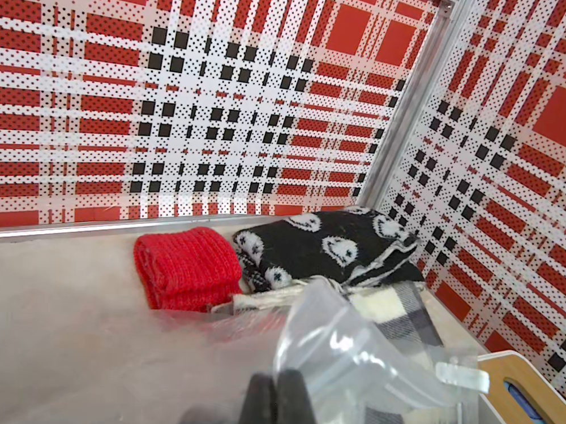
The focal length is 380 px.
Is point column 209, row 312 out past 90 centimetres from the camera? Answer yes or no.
No
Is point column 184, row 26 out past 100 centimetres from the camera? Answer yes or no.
No
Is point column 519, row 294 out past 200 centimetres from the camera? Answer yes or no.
No
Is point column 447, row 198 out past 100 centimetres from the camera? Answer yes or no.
No
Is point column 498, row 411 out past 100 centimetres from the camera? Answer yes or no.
No
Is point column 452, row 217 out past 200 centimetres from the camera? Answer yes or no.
No
